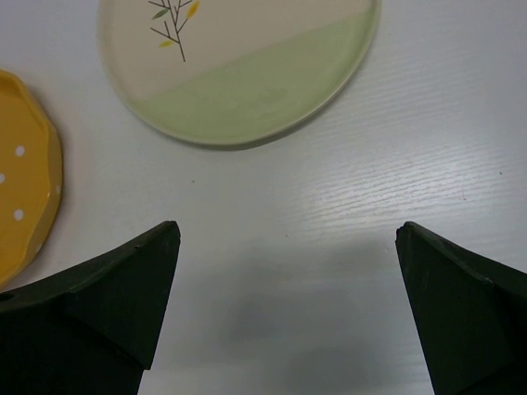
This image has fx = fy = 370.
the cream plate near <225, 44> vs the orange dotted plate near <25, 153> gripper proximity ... the cream plate
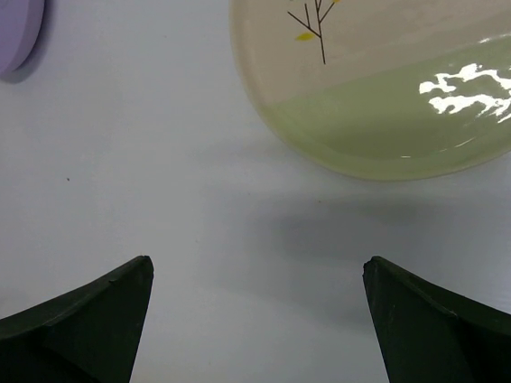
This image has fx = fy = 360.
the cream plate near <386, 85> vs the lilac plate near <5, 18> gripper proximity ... the cream plate
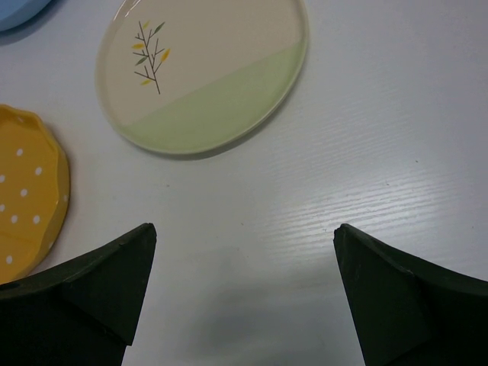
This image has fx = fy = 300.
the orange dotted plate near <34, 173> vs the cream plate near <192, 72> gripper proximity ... the cream plate
